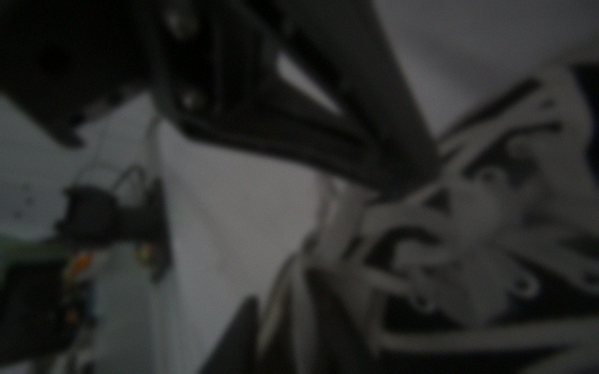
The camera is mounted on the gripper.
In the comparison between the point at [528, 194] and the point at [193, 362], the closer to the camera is the point at [528, 194].
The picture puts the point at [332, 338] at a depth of 76 mm.
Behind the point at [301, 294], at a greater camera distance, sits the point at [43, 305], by 1051 mm.
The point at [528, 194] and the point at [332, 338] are 86 mm apart.
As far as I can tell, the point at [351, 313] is 85 mm from the camera.
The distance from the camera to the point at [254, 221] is 235 mm.
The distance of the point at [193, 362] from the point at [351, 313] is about 283 mm.
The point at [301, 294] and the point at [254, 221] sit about 158 mm from each other.
